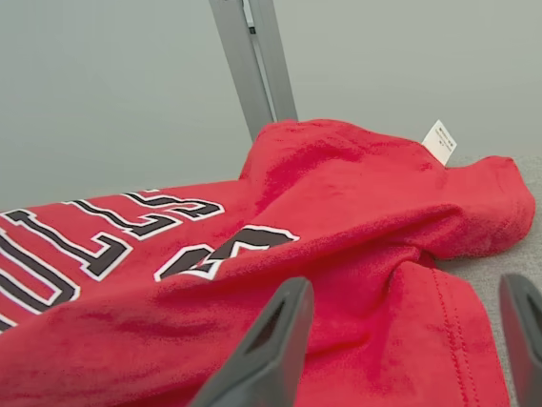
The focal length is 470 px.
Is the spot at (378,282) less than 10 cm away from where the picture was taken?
No
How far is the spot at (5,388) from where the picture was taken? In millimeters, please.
191 mm
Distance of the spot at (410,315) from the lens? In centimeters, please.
19.5 cm
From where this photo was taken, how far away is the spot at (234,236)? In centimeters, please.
25.9 cm
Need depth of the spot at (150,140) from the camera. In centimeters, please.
77.6 cm
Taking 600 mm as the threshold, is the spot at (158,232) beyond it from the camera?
No
